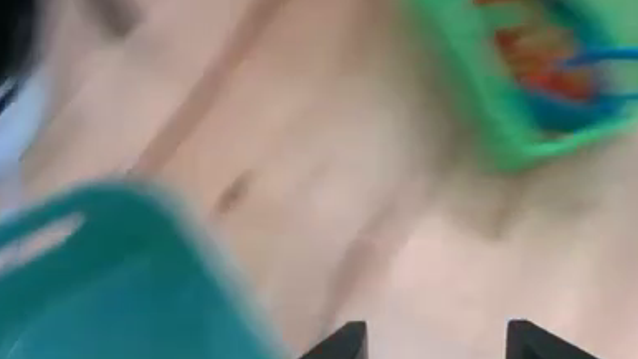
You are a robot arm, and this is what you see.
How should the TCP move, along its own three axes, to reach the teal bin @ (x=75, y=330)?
left by 144 millimetres; down by 54 millimetres; forward by 101 millimetres

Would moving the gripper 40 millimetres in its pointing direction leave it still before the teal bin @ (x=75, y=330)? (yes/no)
yes

